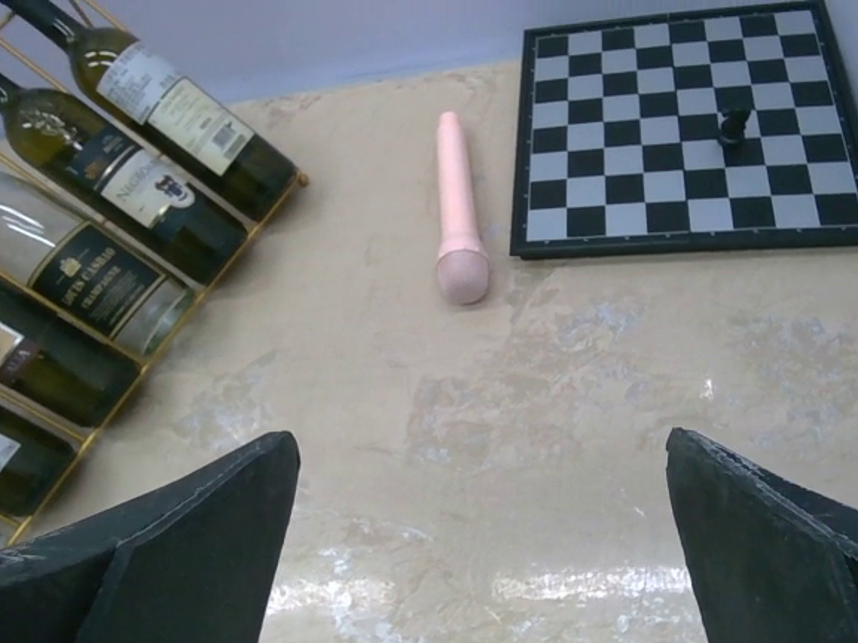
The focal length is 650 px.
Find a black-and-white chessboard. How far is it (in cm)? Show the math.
Location: (631, 182)
Edge pixels: (519, 136), (857, 122)
Apparent span = sqrt((857 - 519)^2 + (136 - 122)^2) = 338 px
True span: about 31.4 cm
Depth = focal length * true span / apparent span = 650 * 31.4 / 338 = 60.4 cm
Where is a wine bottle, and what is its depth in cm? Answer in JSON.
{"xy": [52, 249], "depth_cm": 53.6}
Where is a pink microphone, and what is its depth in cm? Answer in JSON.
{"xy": [460, 256], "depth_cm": 56.0}
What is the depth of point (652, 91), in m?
0.646
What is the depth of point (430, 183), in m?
0.670
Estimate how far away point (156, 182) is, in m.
0.583
